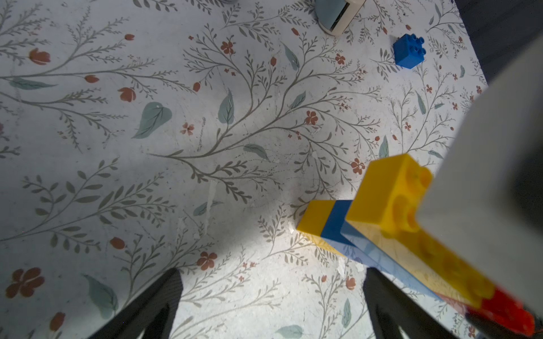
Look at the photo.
Input: Dragging the blue brick at (410, 52) to the left in the image: away from the centre or toward the centre?
Output: Toward the centre.
Input: For the shortest reach from an image edge to the yellow toy block at (396, 181), should the arm enter from the right or left edge?
Output: Right.
